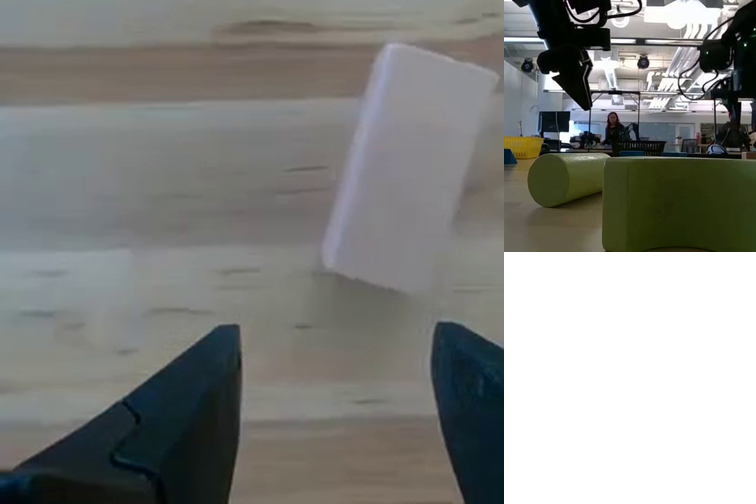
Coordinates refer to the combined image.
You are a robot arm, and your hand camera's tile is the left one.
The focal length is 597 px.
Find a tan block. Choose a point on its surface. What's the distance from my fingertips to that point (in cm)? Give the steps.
Where the fingertips would meet: pixel (346, 348), depth ~ 10.9 cm
Tan block: pixel (409, 167), depth ~ 15.3 cm
Ahead = object depth - fingertip depth = 15.3 - 10.9 = 4.4 cm
Right of the fingertips ~ 2.0 cm
Down from the fingertips ~ -3.9 cm
Total distance = sqrt(ahead**2 + right**2 + down**2) = sqrt(4.4**2 + 2.0**2 + (-3.9)**2) = 6.2 cm
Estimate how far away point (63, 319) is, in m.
0.190
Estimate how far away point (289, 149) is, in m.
0.182
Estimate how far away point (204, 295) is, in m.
0.189
